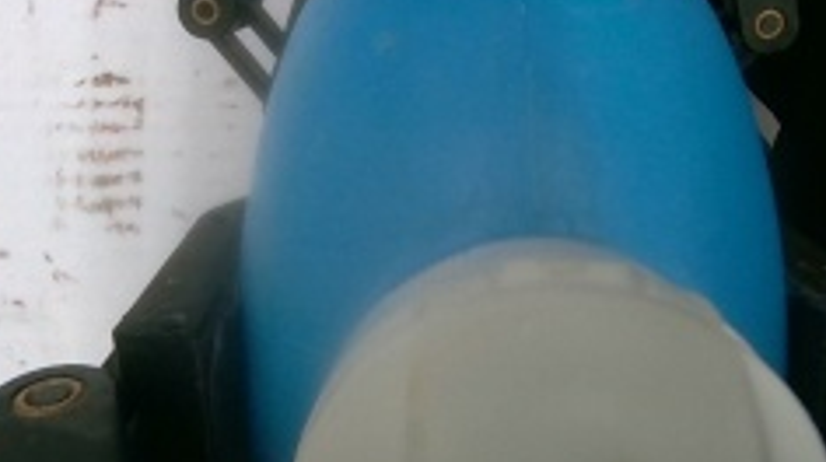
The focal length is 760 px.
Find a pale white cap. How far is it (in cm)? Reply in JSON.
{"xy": [561, 456], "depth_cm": 4.5}
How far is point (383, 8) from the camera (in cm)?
6.1
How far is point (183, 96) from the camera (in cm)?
34.0
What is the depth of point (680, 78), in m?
0.060
